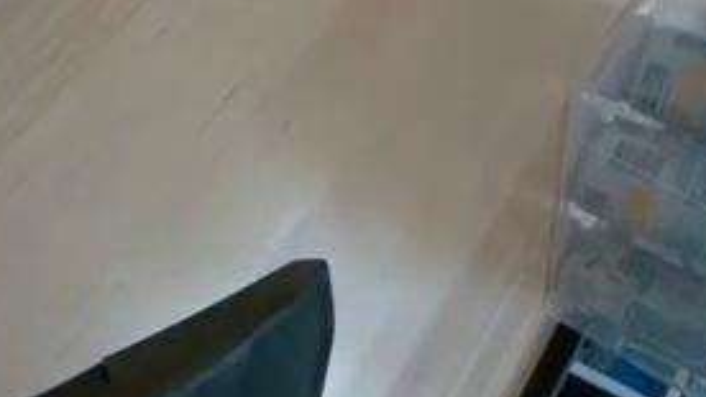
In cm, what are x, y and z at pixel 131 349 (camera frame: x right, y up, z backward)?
(-2.1, -1.5, -8.8)

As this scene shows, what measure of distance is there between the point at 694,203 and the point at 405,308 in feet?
0.49

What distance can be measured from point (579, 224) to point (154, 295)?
0.30 meters

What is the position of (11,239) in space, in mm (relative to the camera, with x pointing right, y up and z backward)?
(-61, -7, -170)

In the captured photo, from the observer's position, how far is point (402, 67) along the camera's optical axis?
263mm

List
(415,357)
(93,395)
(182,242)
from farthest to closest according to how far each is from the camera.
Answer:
(415,357), (182,242), (93,395)

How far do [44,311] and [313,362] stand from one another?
9.8 centimetres

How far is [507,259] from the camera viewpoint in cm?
43.4

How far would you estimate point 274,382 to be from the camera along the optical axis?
9.3 cm

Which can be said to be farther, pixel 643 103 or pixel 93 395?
pixel 643 103

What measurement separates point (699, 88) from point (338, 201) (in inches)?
8.68

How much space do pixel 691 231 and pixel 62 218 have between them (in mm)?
304

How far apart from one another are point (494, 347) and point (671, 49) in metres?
0.20

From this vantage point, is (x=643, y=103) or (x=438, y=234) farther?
(x=643, y=103)

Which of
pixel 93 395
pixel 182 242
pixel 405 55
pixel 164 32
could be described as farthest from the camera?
pixel 405 55

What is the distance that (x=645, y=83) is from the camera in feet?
1.33

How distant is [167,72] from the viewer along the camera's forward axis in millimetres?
184

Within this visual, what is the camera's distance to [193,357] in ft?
0.27

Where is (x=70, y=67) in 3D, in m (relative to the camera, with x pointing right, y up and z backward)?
(-0.050, 0.024, -0.164)

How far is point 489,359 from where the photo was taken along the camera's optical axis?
48.2 centimetres

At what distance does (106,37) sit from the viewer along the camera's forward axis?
0.549 ft

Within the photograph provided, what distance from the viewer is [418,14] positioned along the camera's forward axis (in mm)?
257

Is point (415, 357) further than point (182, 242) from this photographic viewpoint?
Yes
